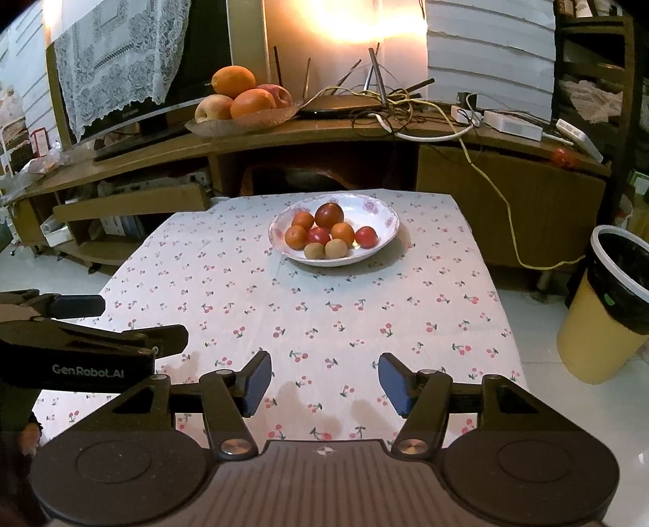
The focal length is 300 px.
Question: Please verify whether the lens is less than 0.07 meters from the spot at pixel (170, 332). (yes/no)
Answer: no

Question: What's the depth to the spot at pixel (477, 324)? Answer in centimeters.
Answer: 28.2

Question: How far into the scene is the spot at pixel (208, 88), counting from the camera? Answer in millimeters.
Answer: 601

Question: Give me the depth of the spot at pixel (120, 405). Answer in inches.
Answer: 2.4

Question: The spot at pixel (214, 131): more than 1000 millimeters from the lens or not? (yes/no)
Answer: no

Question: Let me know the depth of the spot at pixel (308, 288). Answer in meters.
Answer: 0.359

